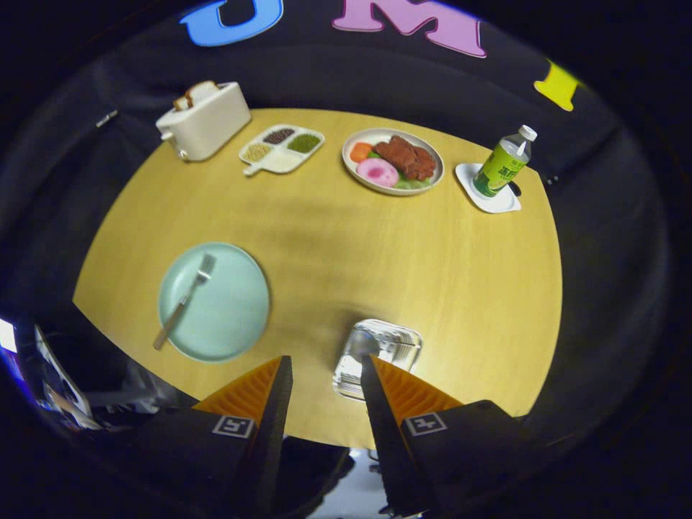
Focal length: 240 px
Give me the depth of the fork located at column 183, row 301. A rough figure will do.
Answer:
32 centimetres
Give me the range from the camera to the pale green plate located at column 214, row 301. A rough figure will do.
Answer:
33 centimetres
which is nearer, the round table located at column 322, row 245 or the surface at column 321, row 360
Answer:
the surface at column 321, row 360
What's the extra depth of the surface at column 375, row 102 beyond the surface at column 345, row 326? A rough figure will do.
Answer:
16 centimetres
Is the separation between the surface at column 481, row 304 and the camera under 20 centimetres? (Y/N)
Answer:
N
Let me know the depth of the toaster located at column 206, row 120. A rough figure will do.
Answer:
36 centimetres
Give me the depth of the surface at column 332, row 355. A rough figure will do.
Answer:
31 centimetres
